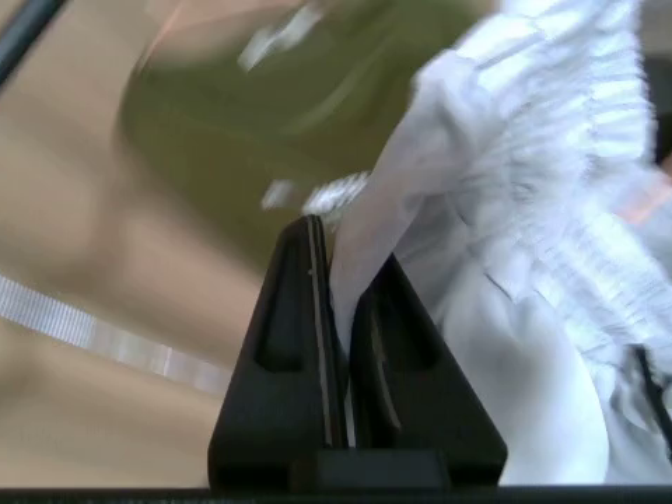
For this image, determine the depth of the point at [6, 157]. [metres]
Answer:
approximately 0.442m
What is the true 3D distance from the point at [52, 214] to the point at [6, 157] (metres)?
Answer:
approximately 0.077m
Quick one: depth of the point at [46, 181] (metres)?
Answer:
approximately 0.475m
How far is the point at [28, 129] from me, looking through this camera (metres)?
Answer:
approximately 0.448m
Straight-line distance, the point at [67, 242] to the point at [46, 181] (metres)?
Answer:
approximately 0.077m
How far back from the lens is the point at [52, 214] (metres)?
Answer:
approximately 0.492m
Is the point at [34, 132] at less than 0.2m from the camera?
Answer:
no
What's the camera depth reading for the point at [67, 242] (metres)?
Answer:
approximately 0.512m
